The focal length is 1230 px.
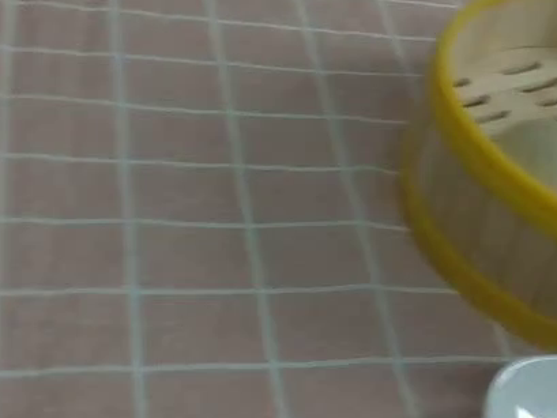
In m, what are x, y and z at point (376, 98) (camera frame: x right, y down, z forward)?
(0.048, -0.055, 0.612)

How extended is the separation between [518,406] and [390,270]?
0.301 ft

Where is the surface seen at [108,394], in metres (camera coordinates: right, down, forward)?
(-0.057, 0.063, 0.435)

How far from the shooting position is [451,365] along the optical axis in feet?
1.559

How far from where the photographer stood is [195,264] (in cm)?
49.3

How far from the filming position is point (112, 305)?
0.468 m

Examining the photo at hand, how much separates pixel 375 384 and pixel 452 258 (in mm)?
75

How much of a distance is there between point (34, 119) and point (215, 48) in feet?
0.356

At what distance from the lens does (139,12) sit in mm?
628

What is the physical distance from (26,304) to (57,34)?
0.179 m

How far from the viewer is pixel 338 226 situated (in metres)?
0.526

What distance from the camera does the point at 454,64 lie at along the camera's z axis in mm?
567

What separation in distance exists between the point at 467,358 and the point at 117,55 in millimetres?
228

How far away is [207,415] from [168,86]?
0.197 m

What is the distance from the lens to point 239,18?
64.3cm

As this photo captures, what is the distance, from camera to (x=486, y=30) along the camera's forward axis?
59.3 cm

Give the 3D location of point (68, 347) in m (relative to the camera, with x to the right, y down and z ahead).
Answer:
(-0.072, 0.049, 0.448)

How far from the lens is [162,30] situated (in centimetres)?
61.8
